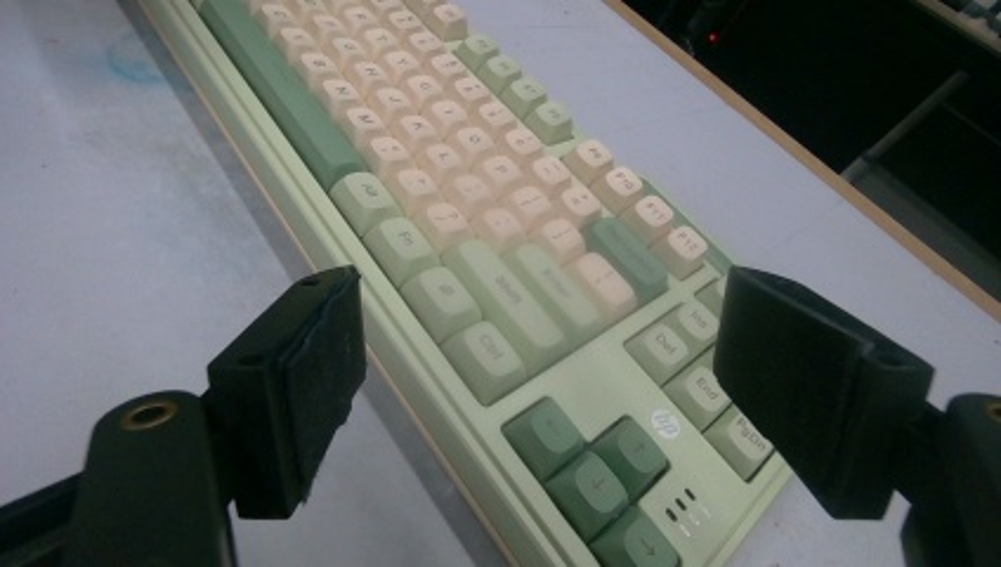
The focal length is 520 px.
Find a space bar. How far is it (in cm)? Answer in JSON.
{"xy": [324, 147], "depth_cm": 18.4}
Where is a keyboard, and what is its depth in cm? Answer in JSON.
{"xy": [544, 275], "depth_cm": 17.8}
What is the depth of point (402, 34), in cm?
24.6
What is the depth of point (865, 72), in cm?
139.9
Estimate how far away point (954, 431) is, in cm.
6.1
